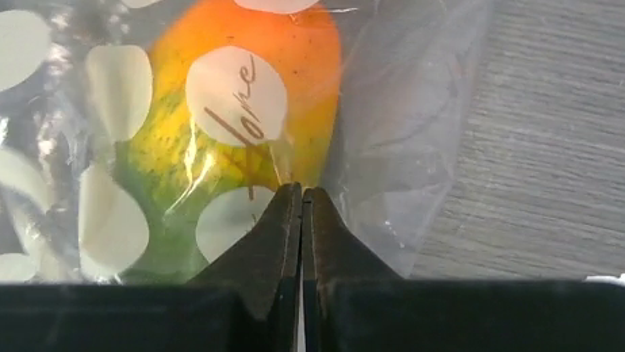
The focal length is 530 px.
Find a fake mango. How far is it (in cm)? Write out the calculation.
Position in the image: (240, 121)
Opposite edges: (142, 127), (325, 159)
Span in pixels = sqrt((325 - 142)**2 + (159 - 127)**2) = 186 px
True span ~ 5.9 cm
Distance from the camera = focal length * true span / span in pixels = 530 * 5.9 / 186 = 16.8 cm
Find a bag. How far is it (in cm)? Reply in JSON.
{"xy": [161, 11], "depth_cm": 18.2}
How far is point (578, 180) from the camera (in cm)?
20.0
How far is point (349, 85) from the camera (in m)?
0.195
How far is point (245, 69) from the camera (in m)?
0.157
